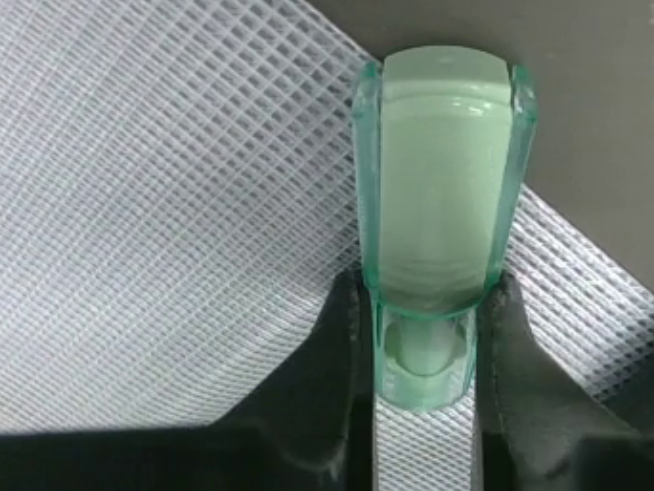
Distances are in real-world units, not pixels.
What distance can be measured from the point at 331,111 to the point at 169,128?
30mm

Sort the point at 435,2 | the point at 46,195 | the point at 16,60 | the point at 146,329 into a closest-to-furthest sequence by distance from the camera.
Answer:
the point at 435,2 → the point at 16,60 → the point at 46,195 → the point at 146,329

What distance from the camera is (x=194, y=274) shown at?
6.30 inches

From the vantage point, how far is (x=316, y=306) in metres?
0.160

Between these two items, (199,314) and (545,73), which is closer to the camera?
(545,73)

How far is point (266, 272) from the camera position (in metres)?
0.155

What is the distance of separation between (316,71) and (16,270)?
8.7cm

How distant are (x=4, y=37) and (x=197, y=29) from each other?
0.033 metres

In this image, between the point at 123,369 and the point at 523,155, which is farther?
the point at 123,369

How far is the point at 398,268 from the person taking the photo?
4.99 inches

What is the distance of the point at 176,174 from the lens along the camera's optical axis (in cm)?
14.1

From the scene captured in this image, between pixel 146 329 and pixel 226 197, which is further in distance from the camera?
pixel 146 329

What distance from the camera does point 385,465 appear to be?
200 millimetres

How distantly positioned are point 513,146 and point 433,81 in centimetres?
1.6

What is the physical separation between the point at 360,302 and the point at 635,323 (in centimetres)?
5.8

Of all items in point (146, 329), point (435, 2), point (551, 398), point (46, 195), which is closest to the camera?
point (551, 398)

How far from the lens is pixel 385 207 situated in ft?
0.393

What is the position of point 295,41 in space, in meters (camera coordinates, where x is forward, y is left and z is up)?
(0.117, 0.005, 0.032)

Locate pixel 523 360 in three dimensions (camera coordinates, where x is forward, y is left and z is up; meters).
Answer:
(0.100, -0.027, -0.015)

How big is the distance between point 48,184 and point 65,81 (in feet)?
0.084

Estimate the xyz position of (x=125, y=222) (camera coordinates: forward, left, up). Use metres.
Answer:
(0.153, 0.039, 0.005)

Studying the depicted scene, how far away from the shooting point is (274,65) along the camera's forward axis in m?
0.121

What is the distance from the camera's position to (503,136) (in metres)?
0.108
